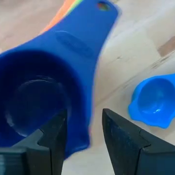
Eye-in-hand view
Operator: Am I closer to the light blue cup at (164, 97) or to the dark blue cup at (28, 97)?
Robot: The dark blue cup, it's closer.
